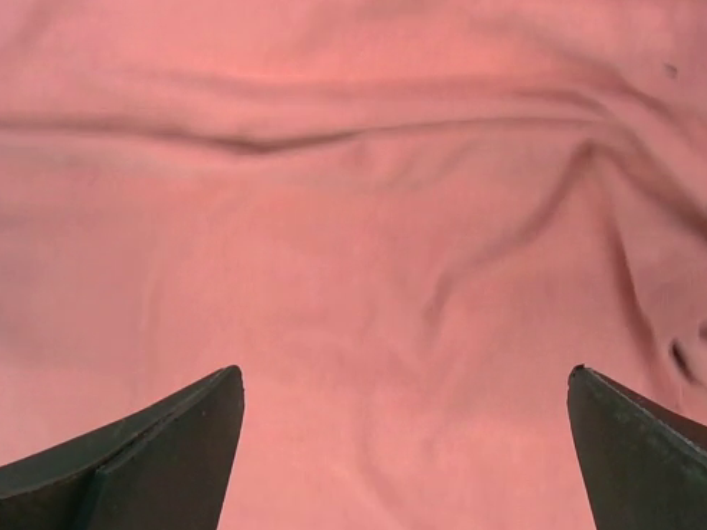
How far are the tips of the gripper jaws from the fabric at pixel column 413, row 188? 4.8 inches
